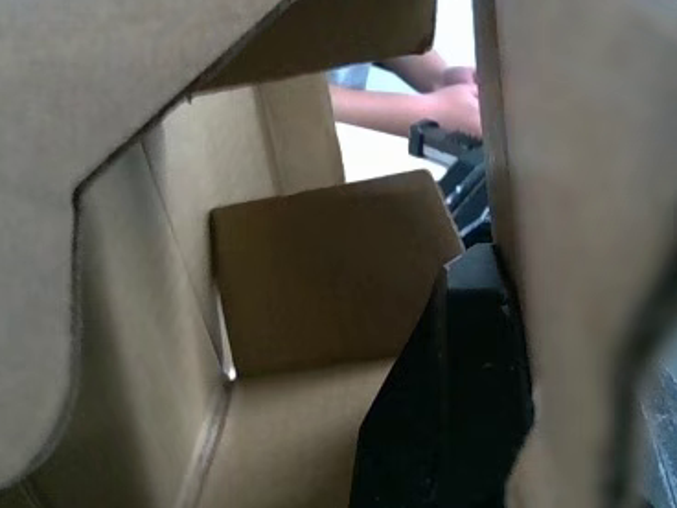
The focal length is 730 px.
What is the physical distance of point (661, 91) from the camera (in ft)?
0.15

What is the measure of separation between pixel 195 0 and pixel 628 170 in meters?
0.03

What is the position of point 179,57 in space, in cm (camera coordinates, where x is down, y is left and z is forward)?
(-1.5, 1.2, 5.5)

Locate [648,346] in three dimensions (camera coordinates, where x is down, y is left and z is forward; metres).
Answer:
(0.007, -0.022, 0.050)

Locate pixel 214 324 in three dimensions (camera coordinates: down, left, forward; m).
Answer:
(0.014, 0.025, 0.153)

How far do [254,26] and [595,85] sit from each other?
0.03m

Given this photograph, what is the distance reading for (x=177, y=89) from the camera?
0.06 metres

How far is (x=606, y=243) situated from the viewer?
0.05 metres

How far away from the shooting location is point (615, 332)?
52 millimetres

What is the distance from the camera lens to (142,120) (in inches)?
2.33

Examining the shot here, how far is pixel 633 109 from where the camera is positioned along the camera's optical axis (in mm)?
50

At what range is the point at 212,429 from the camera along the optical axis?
5.68 inches

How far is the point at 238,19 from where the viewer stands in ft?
0.17

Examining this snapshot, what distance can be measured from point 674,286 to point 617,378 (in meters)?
0.01

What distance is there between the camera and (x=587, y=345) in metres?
0.06
